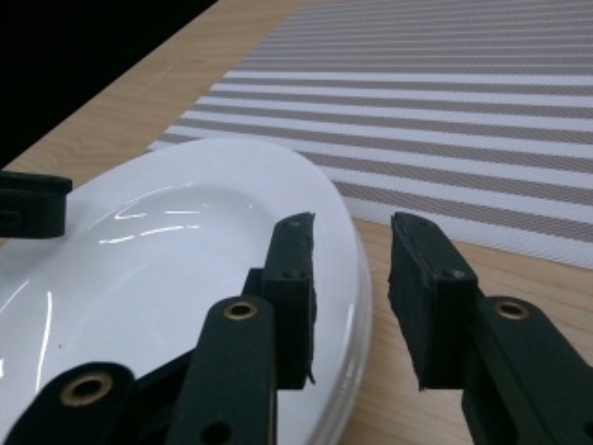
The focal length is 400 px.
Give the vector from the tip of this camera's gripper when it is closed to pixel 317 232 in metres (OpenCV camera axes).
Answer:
(-0.007, -0.002, 0.052)

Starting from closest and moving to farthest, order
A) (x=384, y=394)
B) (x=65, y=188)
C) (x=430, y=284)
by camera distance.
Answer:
(x=430, y=284)
(x=384, y=394)
(x=65, y=188)

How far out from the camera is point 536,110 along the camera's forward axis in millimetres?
240

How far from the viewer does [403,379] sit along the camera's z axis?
0.166m

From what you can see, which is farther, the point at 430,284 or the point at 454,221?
the point at 454,221

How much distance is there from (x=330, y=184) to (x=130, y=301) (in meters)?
0.125

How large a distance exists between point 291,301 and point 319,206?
0.328 feet

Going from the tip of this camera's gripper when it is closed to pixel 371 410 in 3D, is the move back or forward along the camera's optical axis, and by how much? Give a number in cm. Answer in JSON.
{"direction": "forward", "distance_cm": 5.0}

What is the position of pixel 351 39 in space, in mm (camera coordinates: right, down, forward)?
(53, -176, 384)

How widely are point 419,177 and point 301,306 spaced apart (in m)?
0.182

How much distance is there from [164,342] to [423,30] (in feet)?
1.076

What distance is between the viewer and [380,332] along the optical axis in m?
0.183

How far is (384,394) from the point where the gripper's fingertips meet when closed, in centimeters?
8.6

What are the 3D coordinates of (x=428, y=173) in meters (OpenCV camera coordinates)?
(0.079, -0.029, 0.236)

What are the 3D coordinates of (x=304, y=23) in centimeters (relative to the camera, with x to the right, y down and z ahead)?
(1.0, -22.2, 44.7)

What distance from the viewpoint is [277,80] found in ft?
1.236

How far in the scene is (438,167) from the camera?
0.776ft

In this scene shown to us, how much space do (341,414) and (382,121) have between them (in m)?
0.212

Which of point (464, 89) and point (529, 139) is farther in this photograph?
point (464, 89)

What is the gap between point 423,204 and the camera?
22.2cm

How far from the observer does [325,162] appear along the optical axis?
0.902ft

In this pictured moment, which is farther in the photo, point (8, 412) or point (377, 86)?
point (377, 86)

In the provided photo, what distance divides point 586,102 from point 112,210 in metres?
0.286

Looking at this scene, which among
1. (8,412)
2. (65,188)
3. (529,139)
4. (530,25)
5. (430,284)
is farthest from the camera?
(530,25)

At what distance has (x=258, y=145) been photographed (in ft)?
0.711

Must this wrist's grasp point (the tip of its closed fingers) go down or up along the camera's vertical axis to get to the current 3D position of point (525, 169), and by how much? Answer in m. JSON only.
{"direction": "up", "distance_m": 0.035}

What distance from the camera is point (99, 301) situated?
0.733ft
